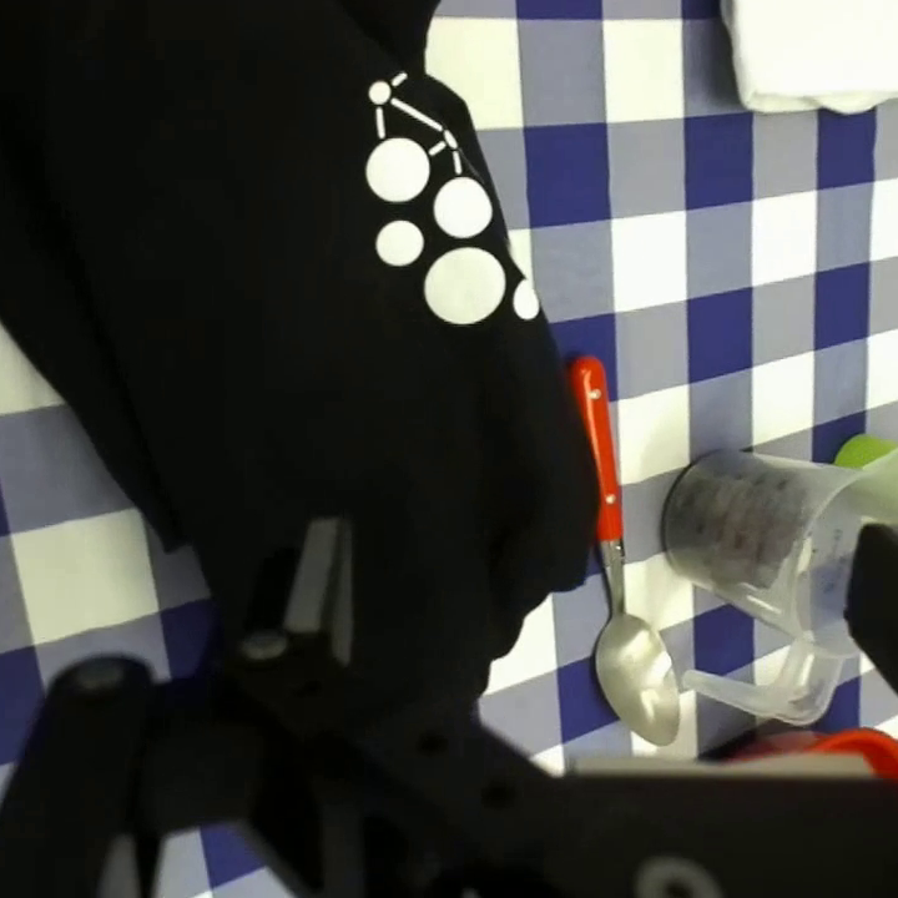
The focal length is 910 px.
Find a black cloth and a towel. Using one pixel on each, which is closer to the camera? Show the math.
Black cloth: at (144, 135), depth ≈ 25.5 cm
Towel: at (842, 54), depth ≈ 41.7 cm
Comparison: 25.5 < 41.7
Answer: black cloth
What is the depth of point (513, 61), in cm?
36.3
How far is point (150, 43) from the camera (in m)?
0.253
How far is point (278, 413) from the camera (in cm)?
28.7
